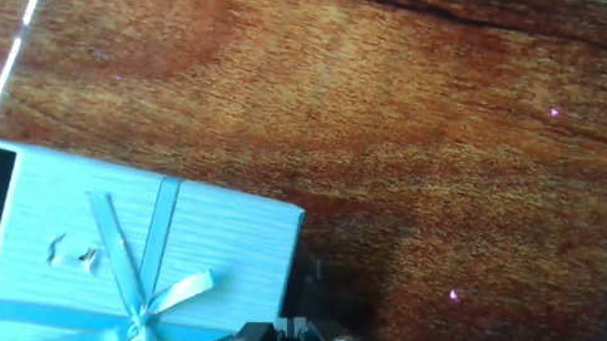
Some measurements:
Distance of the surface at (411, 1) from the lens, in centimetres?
Around 37.0 centimetres
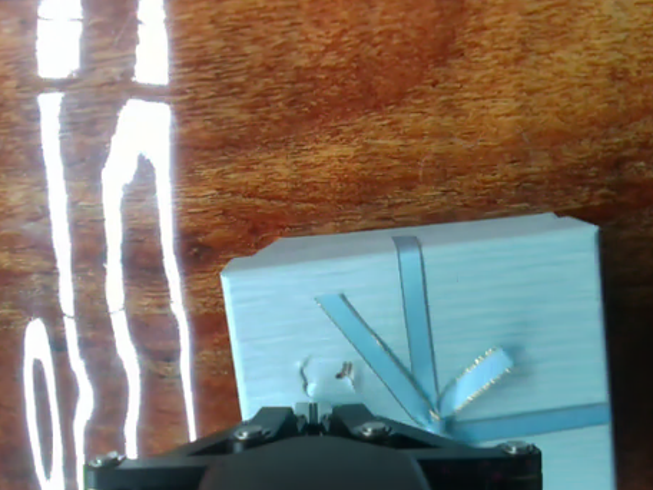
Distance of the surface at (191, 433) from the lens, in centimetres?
Around 39.2 centimetres
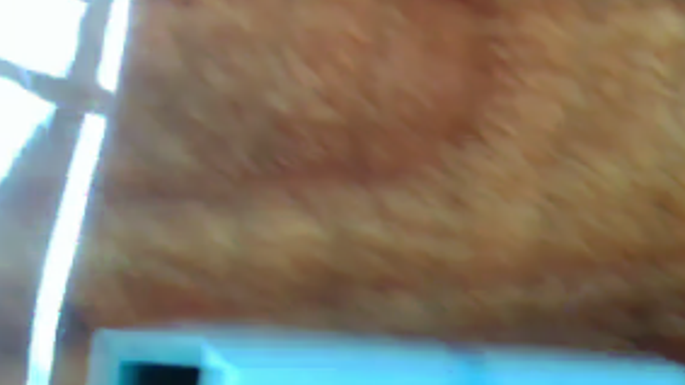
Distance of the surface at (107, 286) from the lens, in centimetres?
Around 45.1 centimetres
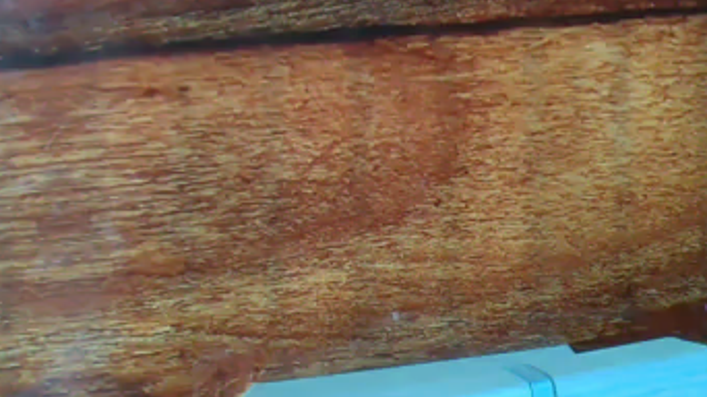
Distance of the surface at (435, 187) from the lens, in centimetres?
Around 42.3 centimetres
